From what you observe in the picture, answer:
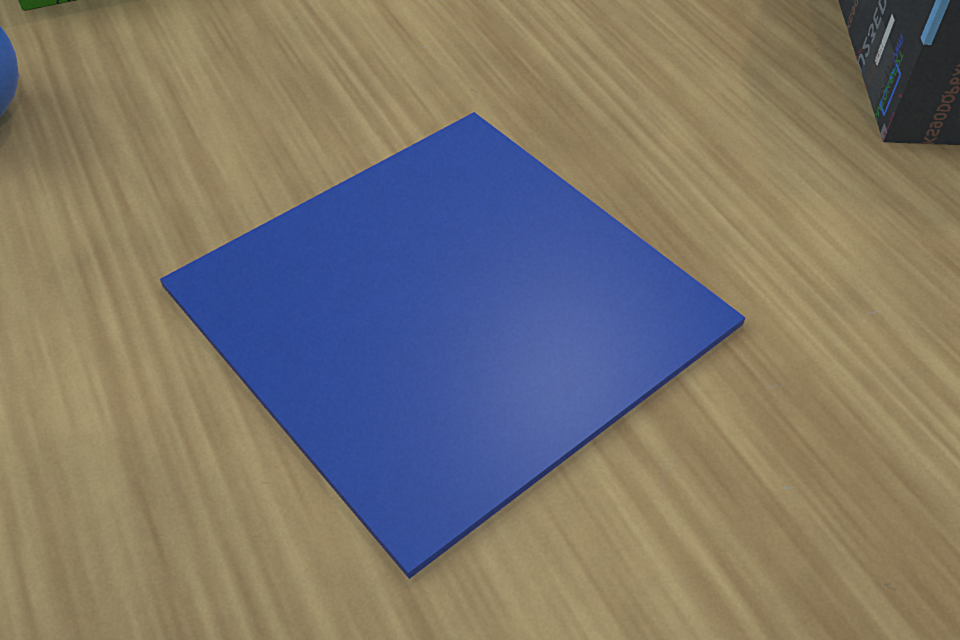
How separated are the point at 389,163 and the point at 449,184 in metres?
0.02

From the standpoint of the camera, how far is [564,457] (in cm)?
21.7

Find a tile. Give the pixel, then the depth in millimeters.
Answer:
(447,330), 238 millimeters

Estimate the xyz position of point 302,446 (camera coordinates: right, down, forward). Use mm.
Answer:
(-40, 28, 217)

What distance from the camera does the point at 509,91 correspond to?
0.996ft

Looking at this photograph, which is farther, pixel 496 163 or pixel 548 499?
pixel 496 163

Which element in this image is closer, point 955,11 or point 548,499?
point 548,499

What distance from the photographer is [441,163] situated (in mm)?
278

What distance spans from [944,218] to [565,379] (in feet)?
0.40

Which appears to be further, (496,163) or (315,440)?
(496,163)

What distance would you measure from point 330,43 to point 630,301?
145mm

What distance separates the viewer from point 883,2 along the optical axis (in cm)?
29.2

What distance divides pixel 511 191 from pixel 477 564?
0.11 m

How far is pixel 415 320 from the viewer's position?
240 millimetres

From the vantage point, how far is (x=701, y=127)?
293mm

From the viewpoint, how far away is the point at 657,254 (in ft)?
0.84

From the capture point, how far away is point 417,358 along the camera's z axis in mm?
233

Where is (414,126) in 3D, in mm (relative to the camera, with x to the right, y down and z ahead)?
(-20, -59, 293)
